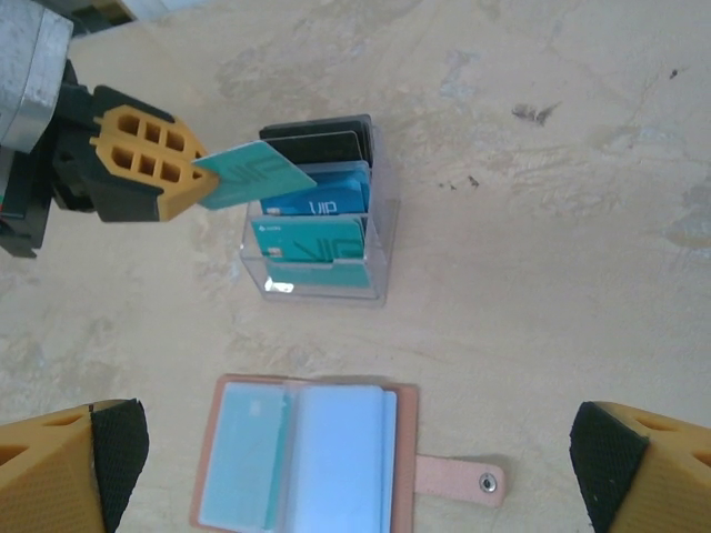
remaining fingertip advance to the teal credit card at pixel [287, 239] ... 233 millimetres.
gripper lateral delta to the teal credit card at pixel [287, 239] ... 53 millimetres to the left.
